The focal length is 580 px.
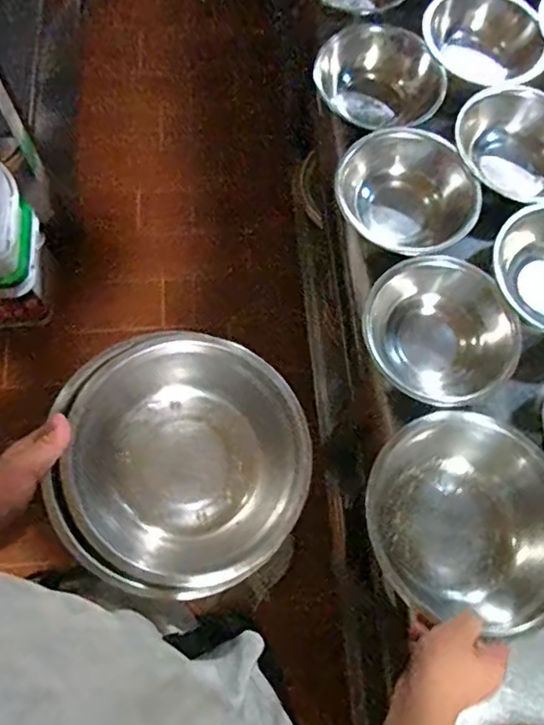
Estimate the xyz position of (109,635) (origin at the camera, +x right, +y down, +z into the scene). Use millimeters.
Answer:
(-111, 187, 396)

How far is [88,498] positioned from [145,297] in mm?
1165

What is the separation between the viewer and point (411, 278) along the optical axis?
0.738 meters

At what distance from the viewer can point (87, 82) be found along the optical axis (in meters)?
1.449

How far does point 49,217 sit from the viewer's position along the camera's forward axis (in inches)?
62.68

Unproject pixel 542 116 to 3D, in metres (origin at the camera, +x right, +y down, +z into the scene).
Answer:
(0.392, -0.356, 0.838)

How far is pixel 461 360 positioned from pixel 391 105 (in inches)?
17.28

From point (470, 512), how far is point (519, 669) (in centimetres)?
17.8

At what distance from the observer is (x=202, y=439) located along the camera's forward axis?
2.070 ft

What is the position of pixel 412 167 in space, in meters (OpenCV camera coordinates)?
(0.196, -0.271, 0.806)

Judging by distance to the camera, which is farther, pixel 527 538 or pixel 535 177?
pixel 535 177

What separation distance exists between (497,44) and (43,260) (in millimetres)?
1258

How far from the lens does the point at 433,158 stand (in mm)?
767

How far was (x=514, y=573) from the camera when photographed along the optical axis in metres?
0.634

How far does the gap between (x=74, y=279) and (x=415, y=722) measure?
4.738 feet

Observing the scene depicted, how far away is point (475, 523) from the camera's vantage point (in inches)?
27.24

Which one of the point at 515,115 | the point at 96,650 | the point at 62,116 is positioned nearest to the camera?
the point at 96,650

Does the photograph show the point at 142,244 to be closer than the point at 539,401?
No

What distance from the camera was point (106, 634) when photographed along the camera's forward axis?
395mm

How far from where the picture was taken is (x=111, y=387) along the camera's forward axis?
0.568m

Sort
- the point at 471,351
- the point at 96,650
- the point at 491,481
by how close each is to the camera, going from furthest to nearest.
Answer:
the point at 471,351 > the point at 491,481 > the point at 96,650

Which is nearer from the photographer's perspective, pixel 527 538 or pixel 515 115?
pixel 527 538

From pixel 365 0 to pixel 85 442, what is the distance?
35.70 inches
